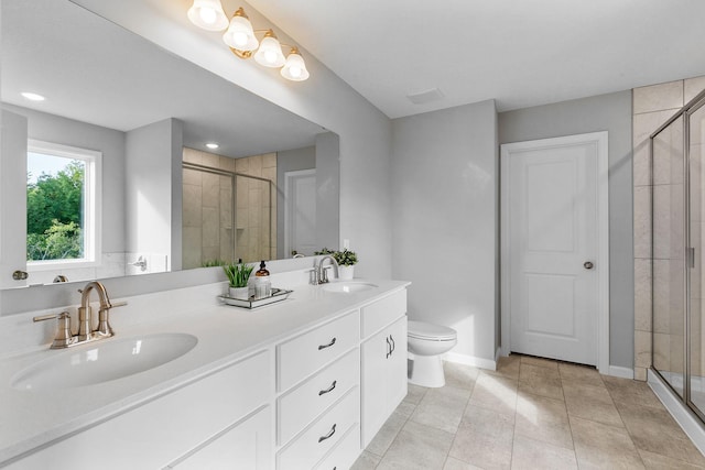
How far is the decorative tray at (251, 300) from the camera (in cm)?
150.2
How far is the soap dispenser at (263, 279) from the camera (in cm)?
157.8
